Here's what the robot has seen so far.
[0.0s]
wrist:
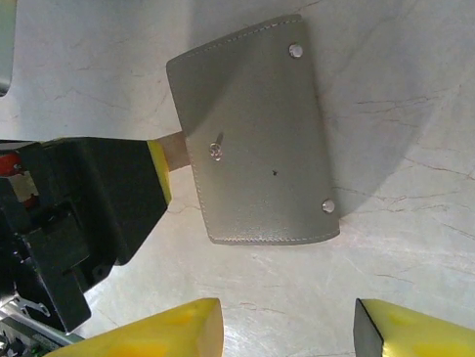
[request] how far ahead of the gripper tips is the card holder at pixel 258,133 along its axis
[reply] Approx. 0.108 metres.
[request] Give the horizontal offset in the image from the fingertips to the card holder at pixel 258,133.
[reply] Left: 0.014 metres.
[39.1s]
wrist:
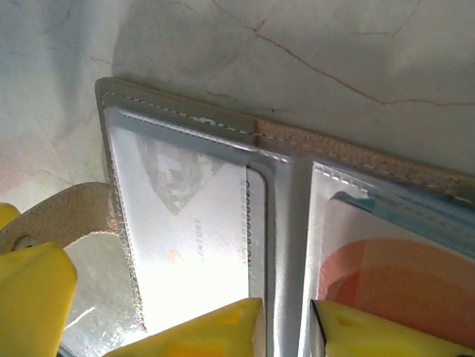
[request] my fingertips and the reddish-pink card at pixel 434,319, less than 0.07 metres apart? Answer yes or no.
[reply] Yes.
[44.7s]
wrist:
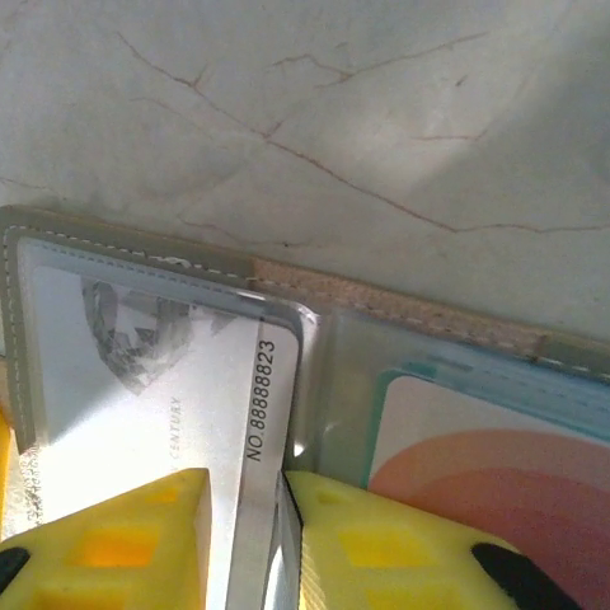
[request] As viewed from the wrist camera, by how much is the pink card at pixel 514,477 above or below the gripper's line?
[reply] Up: 0.019 metres.
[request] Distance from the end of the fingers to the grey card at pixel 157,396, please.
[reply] Approx. 0.026 metres.
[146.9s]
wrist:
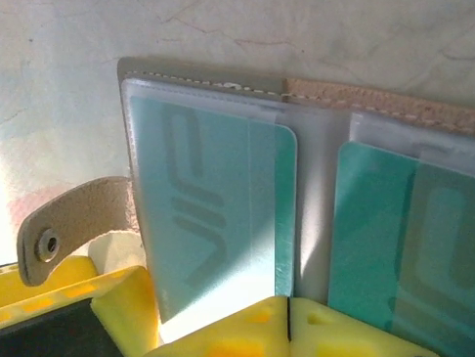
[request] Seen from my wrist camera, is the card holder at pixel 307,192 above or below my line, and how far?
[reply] Up: 0.033 metres.
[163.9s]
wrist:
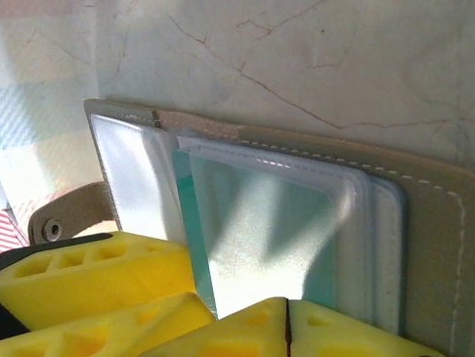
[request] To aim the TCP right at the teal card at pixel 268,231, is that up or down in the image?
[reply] Up.
